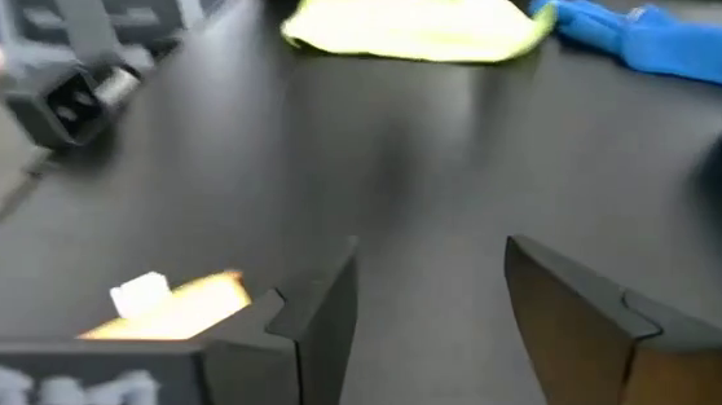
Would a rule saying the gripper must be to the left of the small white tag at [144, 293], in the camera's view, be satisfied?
no
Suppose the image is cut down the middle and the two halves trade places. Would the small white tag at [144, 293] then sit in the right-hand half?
yes
